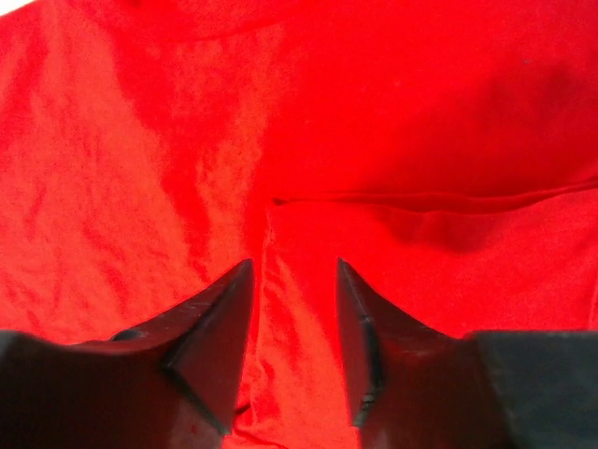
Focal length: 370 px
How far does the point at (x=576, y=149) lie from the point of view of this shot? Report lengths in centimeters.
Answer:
about 15.0 cm
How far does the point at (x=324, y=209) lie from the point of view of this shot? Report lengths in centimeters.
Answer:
about 17.7 cm
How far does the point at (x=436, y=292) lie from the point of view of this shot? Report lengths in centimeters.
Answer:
about 18.3 cm
